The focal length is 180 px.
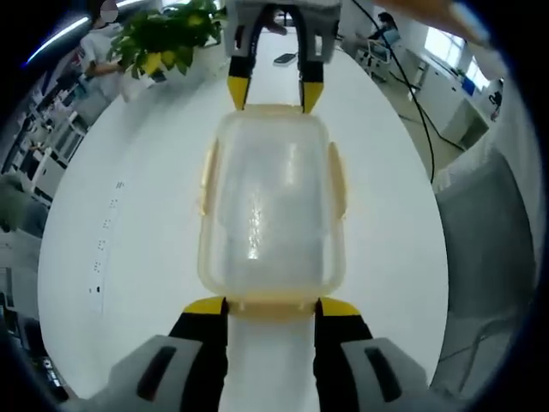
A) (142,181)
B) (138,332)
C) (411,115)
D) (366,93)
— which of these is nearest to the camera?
(138,332)

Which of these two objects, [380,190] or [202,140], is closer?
[380,190]

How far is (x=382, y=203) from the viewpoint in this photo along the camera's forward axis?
0.220 meters

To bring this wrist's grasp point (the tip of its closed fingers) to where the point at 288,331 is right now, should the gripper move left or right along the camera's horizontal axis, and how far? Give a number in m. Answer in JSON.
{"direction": "right", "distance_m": 0.021}

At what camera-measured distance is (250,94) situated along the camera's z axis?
340mm

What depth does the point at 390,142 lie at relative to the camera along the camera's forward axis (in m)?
0.267

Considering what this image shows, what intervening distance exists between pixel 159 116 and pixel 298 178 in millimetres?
410

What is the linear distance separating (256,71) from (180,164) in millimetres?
363

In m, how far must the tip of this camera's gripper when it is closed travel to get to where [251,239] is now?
0.052

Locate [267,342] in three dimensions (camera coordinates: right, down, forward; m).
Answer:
(-0.005, 0.142, 0.162)

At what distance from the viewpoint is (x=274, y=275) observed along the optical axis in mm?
155

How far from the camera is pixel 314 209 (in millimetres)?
177

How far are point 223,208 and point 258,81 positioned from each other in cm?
37.6

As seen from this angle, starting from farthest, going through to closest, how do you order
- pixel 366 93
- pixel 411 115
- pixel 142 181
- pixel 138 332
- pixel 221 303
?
pixel 411 115
pixel 366 93
pixel 142 181
pixel 138 332
pixel 221 303

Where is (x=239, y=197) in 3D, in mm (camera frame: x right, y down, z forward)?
(-32, -15, 180)

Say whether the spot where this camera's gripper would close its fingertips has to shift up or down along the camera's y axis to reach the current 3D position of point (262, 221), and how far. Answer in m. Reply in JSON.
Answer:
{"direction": "up", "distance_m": 0.042}

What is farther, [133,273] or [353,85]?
[353,85]

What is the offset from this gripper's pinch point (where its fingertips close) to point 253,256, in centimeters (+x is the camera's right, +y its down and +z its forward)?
(-1.4, -1.1, 3.7)

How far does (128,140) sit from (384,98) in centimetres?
67.4

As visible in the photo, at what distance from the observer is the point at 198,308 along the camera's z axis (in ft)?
0.273

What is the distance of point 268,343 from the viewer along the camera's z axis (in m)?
0.162

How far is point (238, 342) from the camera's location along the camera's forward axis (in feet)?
0.533

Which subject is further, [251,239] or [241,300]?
[251,239]

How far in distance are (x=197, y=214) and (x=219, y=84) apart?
0.377m

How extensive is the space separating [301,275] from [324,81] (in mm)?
452

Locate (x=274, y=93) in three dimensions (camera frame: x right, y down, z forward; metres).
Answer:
(0.007, -0.260, 0.336)

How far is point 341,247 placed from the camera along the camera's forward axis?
7.80 inches
